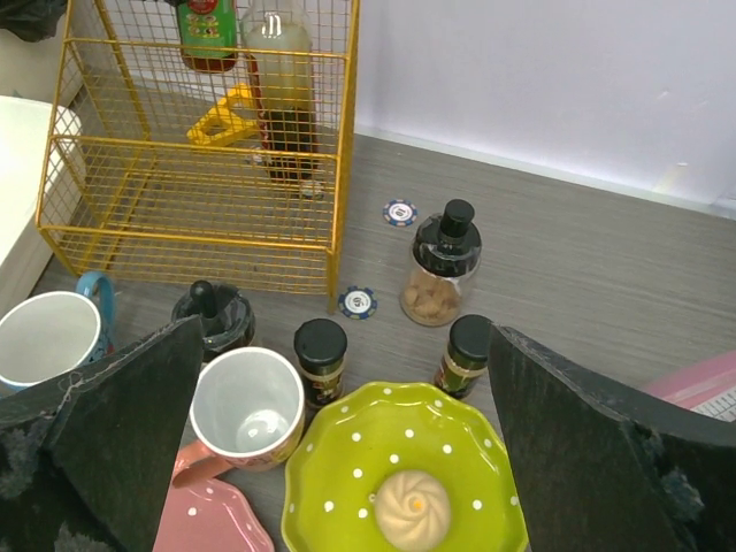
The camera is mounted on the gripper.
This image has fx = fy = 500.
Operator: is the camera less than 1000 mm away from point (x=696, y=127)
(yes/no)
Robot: yes
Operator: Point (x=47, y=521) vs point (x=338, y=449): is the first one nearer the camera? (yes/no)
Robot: yes
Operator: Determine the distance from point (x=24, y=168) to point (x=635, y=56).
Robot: 723 mm
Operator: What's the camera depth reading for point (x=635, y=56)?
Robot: 536 mm
